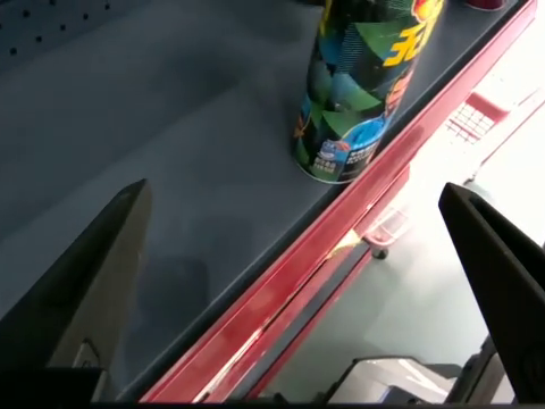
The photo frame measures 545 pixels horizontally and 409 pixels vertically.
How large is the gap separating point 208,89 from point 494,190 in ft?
5.271

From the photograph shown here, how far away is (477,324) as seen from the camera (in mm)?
1274

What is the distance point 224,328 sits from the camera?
23.3 centimetres

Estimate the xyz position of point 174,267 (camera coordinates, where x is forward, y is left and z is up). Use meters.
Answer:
(0.245, 0.065, -0.042)

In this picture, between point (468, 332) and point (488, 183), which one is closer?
point (468, 332)

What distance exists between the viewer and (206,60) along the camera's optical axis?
35.3 cm

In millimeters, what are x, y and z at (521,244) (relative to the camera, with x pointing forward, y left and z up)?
(99, -66, -11)

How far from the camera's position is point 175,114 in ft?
1.033

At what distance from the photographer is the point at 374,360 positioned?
954mm

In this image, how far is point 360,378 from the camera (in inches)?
36.67

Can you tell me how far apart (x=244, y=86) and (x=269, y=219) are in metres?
0.138

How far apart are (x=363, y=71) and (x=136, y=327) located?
20.3 centimetres

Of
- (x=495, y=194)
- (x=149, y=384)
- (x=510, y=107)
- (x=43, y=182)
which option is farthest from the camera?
(x=495, y=194)

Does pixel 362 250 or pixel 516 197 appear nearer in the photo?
pixel 362 250

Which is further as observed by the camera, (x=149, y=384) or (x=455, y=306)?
(x=455, y=306)

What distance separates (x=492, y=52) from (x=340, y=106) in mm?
298

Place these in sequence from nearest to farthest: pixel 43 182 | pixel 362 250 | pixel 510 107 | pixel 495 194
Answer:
pixel 43 182 → pixel 510 107 → pixel 362 250 → pixel 495 194

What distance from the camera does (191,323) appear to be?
0.227 metres

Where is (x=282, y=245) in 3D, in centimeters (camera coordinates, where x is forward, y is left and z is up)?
(26.2, -0.7, -3.0)

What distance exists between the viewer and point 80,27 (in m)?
0.355

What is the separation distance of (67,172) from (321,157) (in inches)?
7.50

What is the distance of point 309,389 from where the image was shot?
1072mm

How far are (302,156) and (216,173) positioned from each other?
6.8 cm
